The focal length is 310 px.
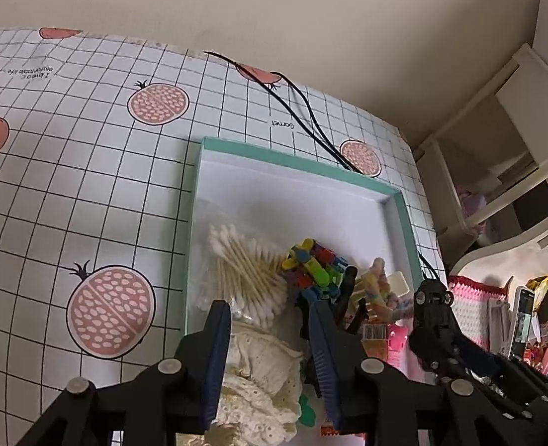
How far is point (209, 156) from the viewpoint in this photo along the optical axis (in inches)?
10.50

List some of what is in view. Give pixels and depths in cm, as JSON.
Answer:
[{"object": "coloured block toy", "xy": [313, 270], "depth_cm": 21.2}]

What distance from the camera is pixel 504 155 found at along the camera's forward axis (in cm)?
55.6

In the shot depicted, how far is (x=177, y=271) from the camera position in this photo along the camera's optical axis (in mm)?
220

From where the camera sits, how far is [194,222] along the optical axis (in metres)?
0.217

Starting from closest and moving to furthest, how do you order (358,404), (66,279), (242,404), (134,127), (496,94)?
(358,404), (242,404), (66,279), (134,127), (496,94)

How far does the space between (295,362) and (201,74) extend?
1.071 feet

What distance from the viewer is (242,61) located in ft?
1.320

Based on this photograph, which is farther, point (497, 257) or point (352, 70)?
point (352, 70)

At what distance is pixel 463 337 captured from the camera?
0.621 ft

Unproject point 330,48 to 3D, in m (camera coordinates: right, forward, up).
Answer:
(0.084, 0.392, 0.257)

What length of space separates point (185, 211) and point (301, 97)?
245mm

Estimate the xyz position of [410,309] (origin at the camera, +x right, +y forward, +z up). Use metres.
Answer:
(0.110, 0.222, -0.069)

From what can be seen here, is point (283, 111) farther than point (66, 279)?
Yes

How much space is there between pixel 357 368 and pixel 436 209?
0.487 metres

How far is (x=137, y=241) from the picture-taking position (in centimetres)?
21.7

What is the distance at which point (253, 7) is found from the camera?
33.4 centimetres

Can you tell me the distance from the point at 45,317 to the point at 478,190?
80.4 centimetres
